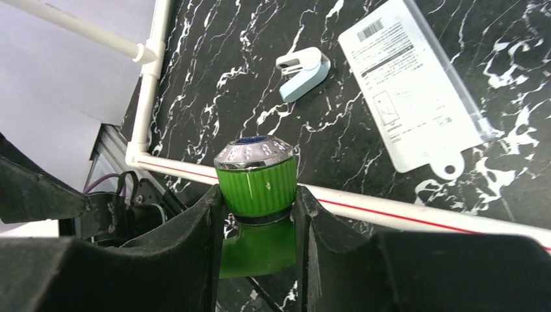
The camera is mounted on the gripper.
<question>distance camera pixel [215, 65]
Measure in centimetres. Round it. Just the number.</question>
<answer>45</answer>
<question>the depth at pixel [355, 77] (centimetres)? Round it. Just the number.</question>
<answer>31</answer>
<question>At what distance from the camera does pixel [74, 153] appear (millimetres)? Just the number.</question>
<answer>631</answer>
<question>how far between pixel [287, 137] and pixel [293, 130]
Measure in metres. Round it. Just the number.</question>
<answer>0.01</answer>
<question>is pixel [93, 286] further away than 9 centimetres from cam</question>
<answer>Nope</answer>
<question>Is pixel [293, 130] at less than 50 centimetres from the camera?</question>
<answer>Yep</answer>
